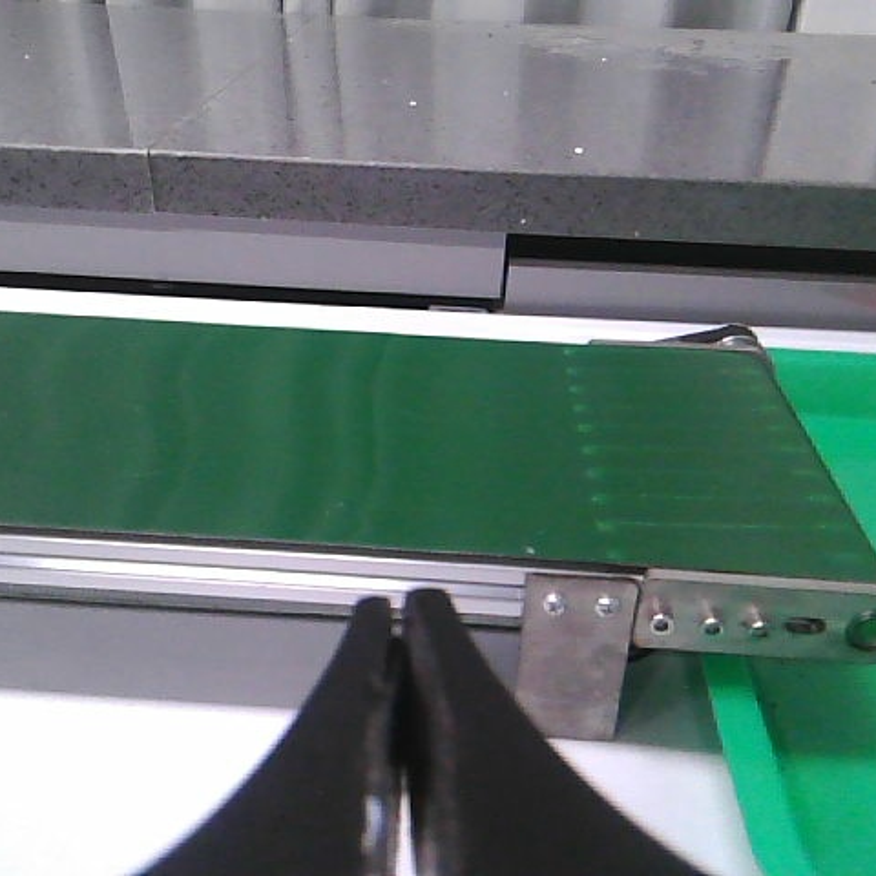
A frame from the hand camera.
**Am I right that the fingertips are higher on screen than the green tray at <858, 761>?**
Yes.

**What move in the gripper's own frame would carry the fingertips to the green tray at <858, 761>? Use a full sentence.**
The move that takes the tool tip to the green tray at <858, 761>, in its own frame, is 14.6cm right, 13.7cm down and 14.0cm forward.

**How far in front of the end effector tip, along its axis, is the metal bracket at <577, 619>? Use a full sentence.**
The metal bracket at <577, 619> lies ahead of the gripper tips, along the gripper axis, by 13.9cm.

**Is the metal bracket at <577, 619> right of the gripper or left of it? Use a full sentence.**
For alignment with the metal bracket at <577, 619>, the direction of travel is right.

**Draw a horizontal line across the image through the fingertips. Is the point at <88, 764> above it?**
No.

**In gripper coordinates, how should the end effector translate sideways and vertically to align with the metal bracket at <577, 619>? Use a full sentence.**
Aligning the claw with the metal bracket at <577, 619> in the end effector's frame takes 5.2cm right and 8.4cm down.

